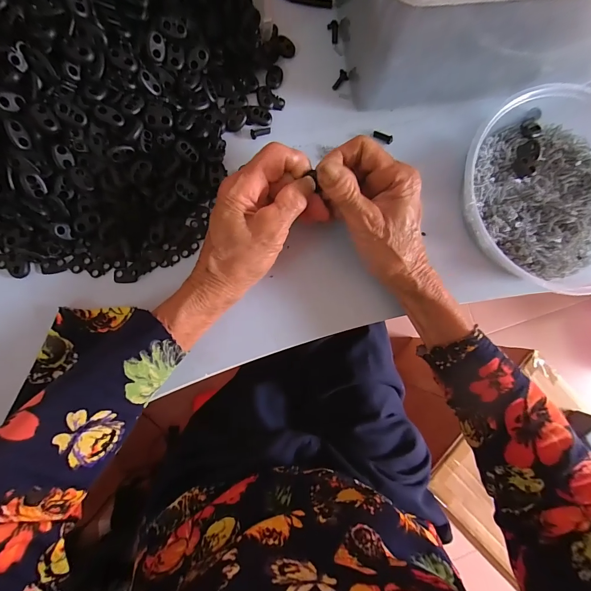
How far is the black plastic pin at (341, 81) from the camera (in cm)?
32.1
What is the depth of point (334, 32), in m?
0.322
